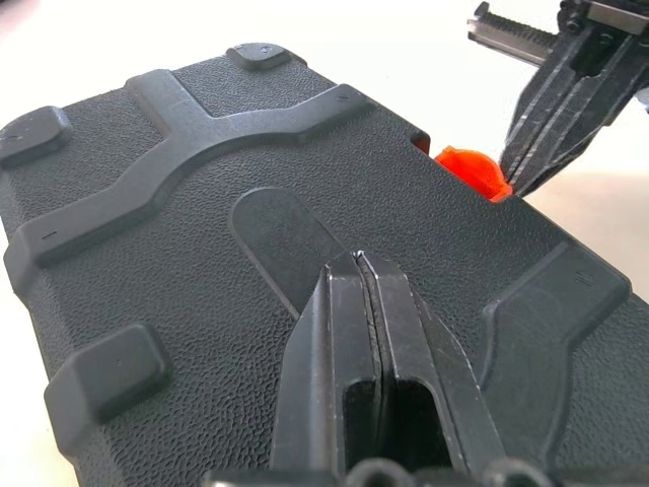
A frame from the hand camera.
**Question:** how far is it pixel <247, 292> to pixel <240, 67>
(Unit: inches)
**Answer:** Approx. 4.7 inches.

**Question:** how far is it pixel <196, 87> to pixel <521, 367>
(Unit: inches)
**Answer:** Approx. 6.5 inches.

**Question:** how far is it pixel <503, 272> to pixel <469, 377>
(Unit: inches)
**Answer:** Approx. 2.6 inches.

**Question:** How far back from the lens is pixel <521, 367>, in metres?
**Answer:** Approx. 0.104 metres.

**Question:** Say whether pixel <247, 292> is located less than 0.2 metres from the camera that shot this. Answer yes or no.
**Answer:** Yes.

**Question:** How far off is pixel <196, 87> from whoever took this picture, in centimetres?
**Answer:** Approx. 17.5 centimetres.

